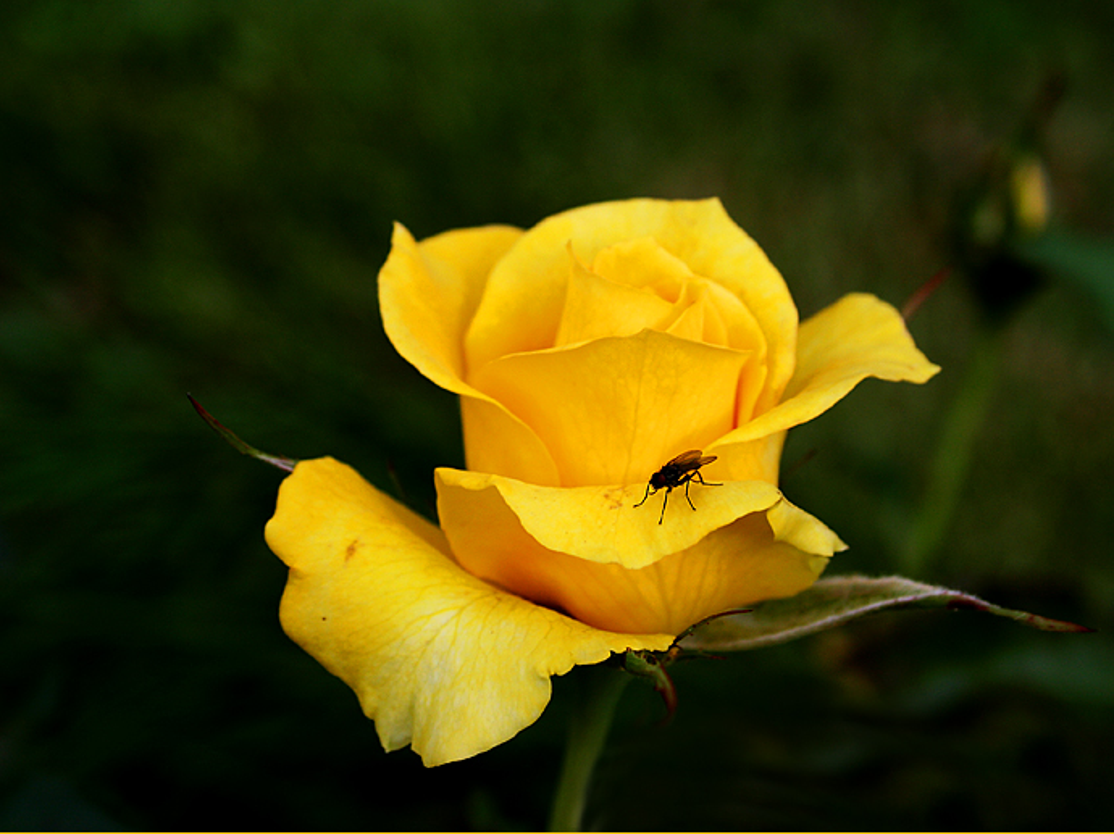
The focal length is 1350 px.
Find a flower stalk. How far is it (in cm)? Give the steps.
Location: (585, 746)
Opposite edges: (559, 829), (609, 668)
Span in the image = sqrt((609 - 559)^2 + (829 - 668)^2) = 169 px
Actual span ≈ 2.0 cm
Distance from the camera = focal length * actual span / span in the image = 1350 * 2.0 / 169 = 16.0 cm
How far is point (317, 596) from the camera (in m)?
0.141
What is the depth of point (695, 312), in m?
0.148
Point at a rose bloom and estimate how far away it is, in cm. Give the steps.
Location: (572, 462)
Opposite edges: (339, 675), (780, 278)
Span in the image = sqrt((780 - 339)^2 + (675 - 278)^2) = 593 px
Actual span ≈ 6.4 cm
Distance from the camera = focal length * actual span / span in the image = 1350 * 6.4 / 593 = 14.6 cm
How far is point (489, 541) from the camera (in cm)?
14.7
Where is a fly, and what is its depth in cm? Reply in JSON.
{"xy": [678, 478], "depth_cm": 14.1}
